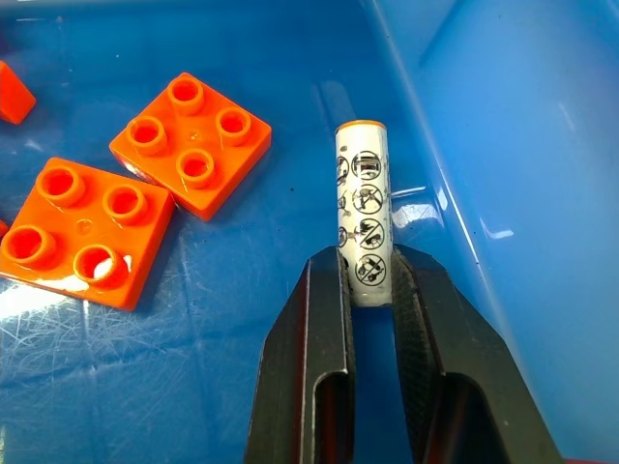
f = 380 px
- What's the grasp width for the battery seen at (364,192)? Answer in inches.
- 0.5in
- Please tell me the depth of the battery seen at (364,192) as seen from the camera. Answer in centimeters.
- 9.8cm
